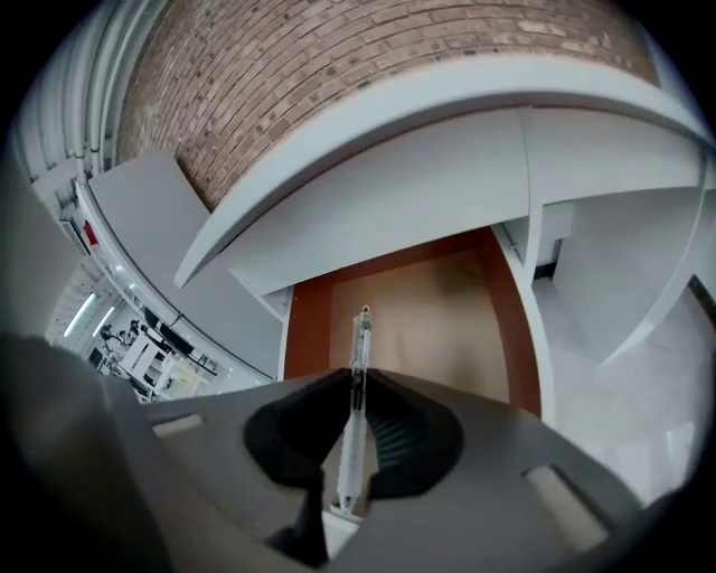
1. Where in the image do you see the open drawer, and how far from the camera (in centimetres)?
x=448, y=308, 23.0 centimetres
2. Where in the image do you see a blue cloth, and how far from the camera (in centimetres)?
This photo doesn't show any blue cloth.
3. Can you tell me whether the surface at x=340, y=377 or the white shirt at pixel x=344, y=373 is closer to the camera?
I can't spot any white shirt.
